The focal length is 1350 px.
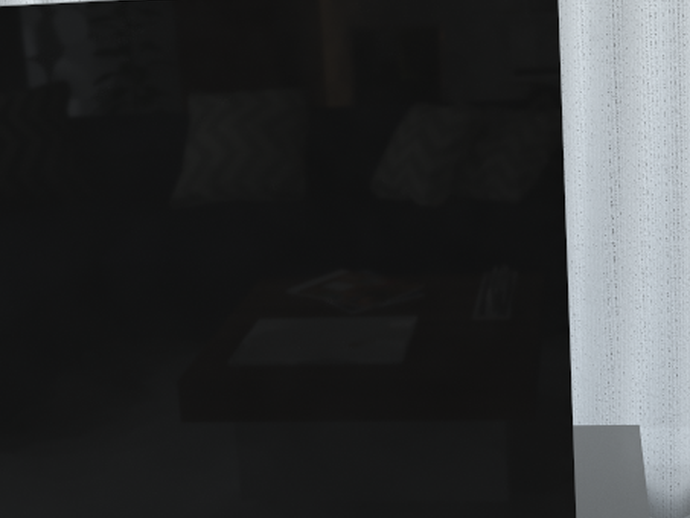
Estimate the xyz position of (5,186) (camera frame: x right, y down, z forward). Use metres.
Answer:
(-0.40, -0.09, 1.59)

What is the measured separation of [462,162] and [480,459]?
35cm

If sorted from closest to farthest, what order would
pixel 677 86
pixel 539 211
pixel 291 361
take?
pixel 539 211 → pixel 291 361 → pixel 677 86

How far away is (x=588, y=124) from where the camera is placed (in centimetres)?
280

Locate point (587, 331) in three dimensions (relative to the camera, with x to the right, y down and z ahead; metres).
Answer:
(0.53, 0.16, 2.91)

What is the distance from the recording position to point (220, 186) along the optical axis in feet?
5.07

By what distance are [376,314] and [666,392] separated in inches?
59.0

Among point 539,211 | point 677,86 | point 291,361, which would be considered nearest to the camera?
point 539,211

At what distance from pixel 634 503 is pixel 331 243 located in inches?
28.0

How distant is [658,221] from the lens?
282cm

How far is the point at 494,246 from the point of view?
151cm

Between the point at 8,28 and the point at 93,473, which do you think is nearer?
the point at 8,28

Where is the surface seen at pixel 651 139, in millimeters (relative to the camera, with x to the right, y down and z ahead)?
(640, -250, 2781)

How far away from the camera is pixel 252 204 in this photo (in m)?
1.55

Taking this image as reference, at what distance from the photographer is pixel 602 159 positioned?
9.10 feet

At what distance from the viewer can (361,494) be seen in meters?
1.62

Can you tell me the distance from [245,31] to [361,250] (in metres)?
0.28

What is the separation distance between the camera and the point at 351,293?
5.10 feet

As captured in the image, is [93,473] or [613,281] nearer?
[93,473]

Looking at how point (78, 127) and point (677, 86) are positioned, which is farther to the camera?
point (677, 86)

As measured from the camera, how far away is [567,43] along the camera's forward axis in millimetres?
2750

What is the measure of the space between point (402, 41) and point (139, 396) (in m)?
0.53

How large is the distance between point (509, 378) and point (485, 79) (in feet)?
1.14
